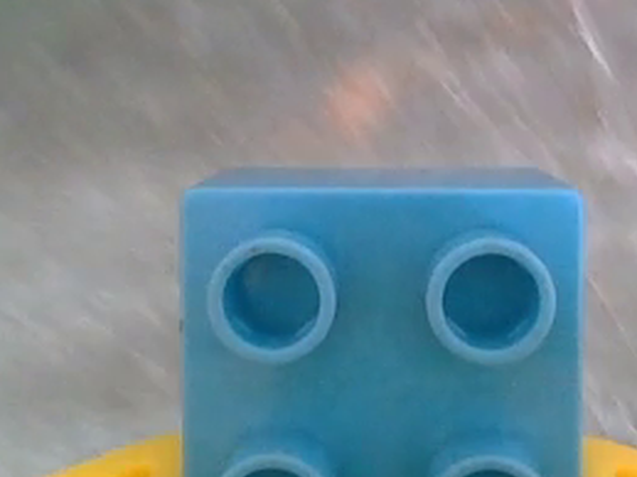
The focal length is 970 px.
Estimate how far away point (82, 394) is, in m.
0.207
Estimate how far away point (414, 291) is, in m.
0.072
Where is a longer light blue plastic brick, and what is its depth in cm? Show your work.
Pixel: (384, 320)
Endpoints: (185, 445), (579, 445)
Size in pixels = 579 - 185 = 394 px
Physical size ≈ 2.9 cm
Depth = focal length · physical size / size in pixels = 970 · 2.9 / 394 = 7.1 cm
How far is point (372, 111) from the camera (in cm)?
22.9
